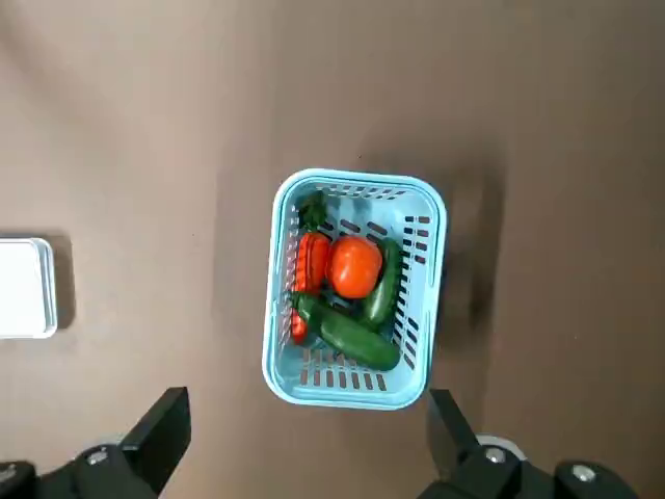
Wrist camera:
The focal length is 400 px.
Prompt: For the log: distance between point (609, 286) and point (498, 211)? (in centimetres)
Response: 21.9cm

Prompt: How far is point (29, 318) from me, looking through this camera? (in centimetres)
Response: 57.4cm

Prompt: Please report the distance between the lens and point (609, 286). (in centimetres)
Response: 63.4cm

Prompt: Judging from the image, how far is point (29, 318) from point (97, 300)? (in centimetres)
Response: 8.7cm

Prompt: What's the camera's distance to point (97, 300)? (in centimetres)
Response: 60.9cm

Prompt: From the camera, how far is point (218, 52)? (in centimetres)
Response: 58.5cm

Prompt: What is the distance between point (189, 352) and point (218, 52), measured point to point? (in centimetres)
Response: 45.3cm

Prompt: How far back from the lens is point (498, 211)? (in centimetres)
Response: 61.8cm

